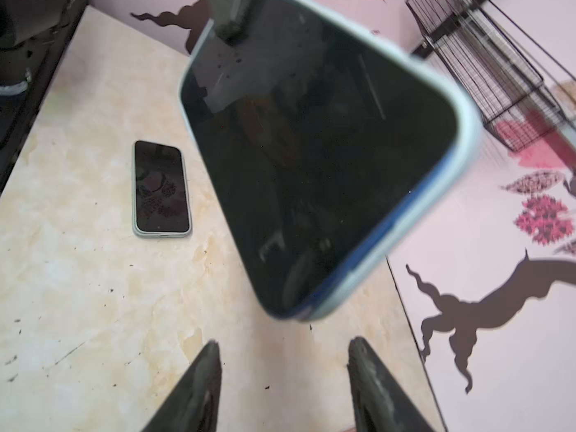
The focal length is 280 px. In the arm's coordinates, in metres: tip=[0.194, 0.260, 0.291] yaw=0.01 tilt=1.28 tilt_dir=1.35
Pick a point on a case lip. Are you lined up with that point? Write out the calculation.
Case lip: at (460, 131)
Where the gripper would land if lowered straight down: (107, 425)
Offset right in the picture ≈ -0.018 m (measured in the arm's xy plane; from this camera angle, the point appears right of the landing spot)
Offset up in the picture ≈ 0.019 m
Picture right, in the arm's axes = (cos(yaw), sin(yaw)) = (cos(0.01), sin(0.01)) = (1.000, 0.010)
Picture up, in the arm's axes = (-sin(yaw), cos(yaw)) = (-0.010, 1.000)
Move = offset right * picture right + offset up * picture up = -0.018 * (1.000, 0.010) + 0.019 * (-0.010, 1.000) = (-0.018, 0.019) m
Target = tip + move = (0.194, 0.260) + (-0.018, 0.019) = (0.176, 0.279) m
Distance to move = sqrt((-0.018)^2 + 0.019^2) = 0.026 m
Lined up (within 0.02 m)? 0.026 >= 0.02, so no
